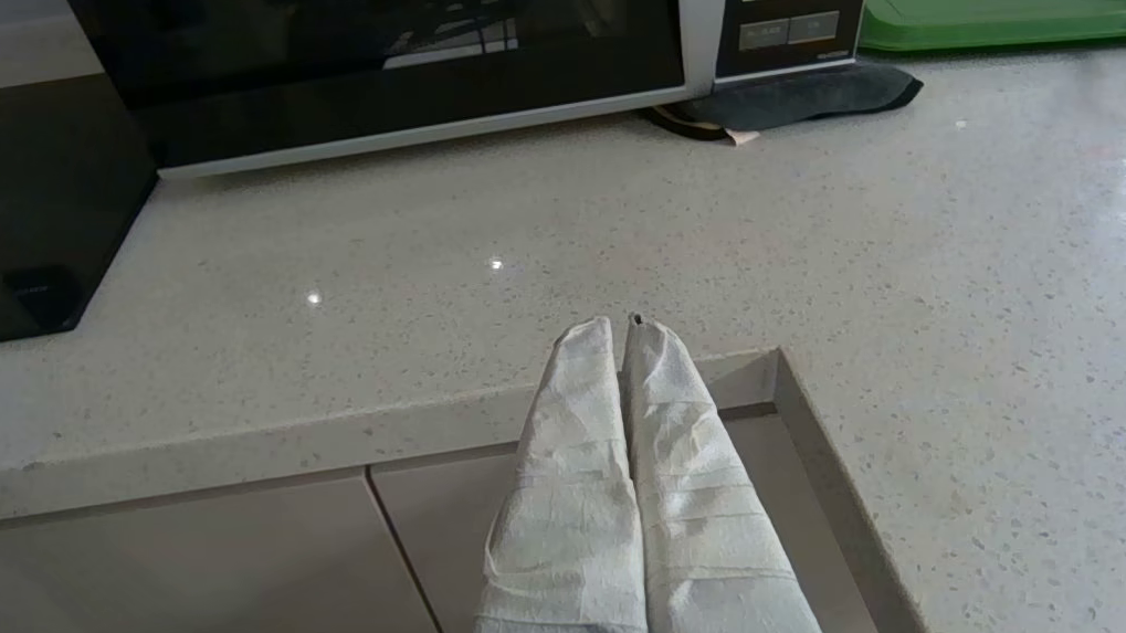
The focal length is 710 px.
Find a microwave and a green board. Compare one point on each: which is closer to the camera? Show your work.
Microwave: at (270, 72), depth ≈ 44.3 cm
Green board: at (927, 17), depth ≈ 54.5 cm
Compare the depths: 44.3 < 54.5
Closer to the camera: microwave
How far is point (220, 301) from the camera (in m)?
0.41
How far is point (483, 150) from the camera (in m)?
0.51
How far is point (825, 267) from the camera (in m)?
0.38
